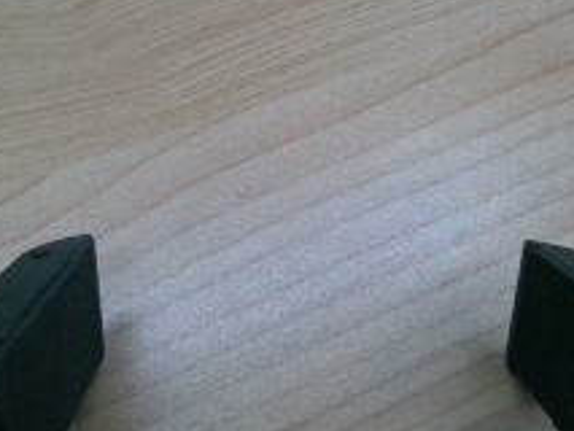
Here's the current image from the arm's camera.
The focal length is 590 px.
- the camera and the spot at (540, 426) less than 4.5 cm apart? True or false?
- False.
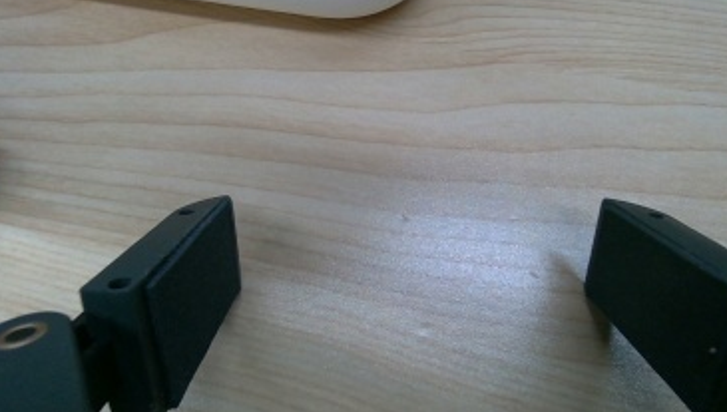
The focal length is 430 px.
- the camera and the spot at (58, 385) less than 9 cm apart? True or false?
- True.
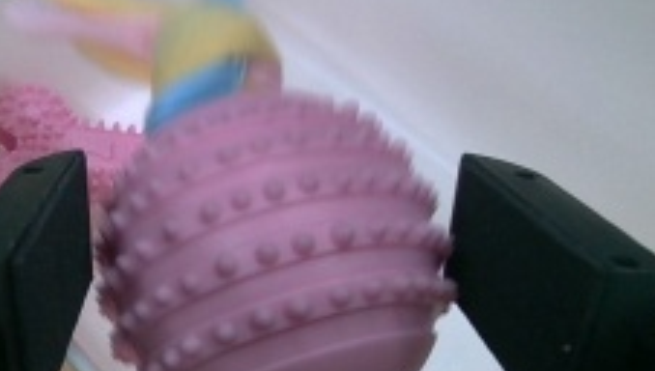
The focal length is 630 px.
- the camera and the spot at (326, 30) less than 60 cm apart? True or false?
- True.
